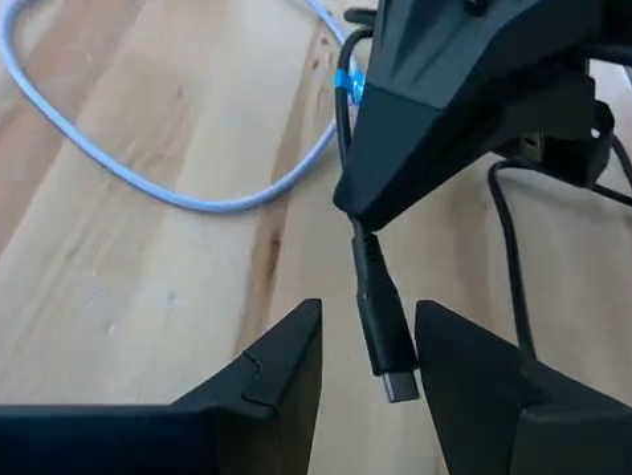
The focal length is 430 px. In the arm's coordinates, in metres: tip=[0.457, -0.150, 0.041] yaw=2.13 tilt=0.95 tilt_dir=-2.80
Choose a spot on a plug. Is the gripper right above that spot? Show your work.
Plug: at (399, 385)
Going straight down, the gripper lands at: (368, 317)
Offset right in the image ≈ 0.004 m
Offset up in the image ≈ -0.018 m
Image right, in the arm's axes = (cos(yaw), sin(yaw)) = (cos(2.13), sin(2.13)) = (-0.531, 0.848)
Image up, in the arm's axes = (-sin(yaw), cos(yaw)) = (-0.848, -0.531)
Move = offset right × image right + offset up × image up = 0.004 × (-0.531, 0.848) + (-0.018) × (-0.848, -0.531) = (0.013, 0.013) m
Goal = tip + move = (0.457, -0.150) + (0.013, 0.013) = (0.470, -0.137) m
Length of the move = √(0.013² + 0.013²) = 0.018 m
Lined up (within 0.02 m)? 0.018 < 0.02, so yes
